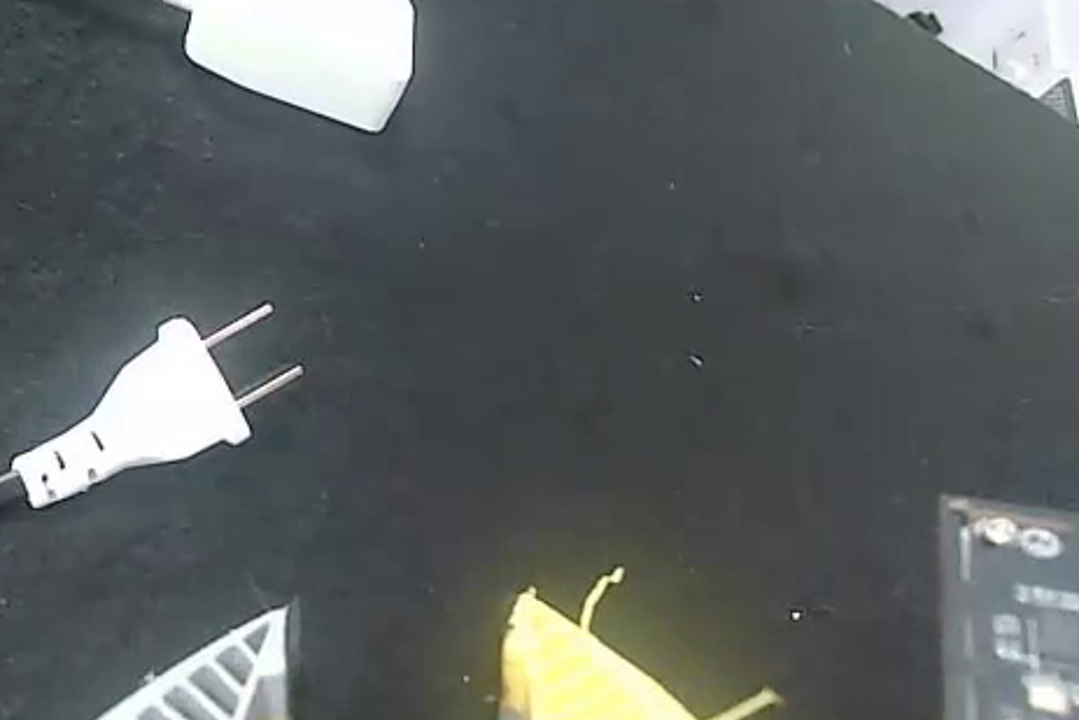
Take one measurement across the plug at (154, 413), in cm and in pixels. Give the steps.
Physical size ≈ 2.1 cm
Edges: (136, 355), (170, 460)
Size in the image = √((170 − 136)² + (460 − 355)²) = 110 px
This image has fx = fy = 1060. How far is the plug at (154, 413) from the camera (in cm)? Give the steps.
Distance from the camera = focal length × physical size / size in the image = 1060 × 2.1 / 110 = 20.2 cm
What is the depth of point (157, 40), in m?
0.240
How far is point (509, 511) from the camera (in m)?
0.216
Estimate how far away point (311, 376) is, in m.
0.213
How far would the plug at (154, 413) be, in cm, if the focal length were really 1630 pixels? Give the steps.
Distance from the camera = focal length × physical size / size in the image = 1630 × 2.1 / 110 = 31.1 cm
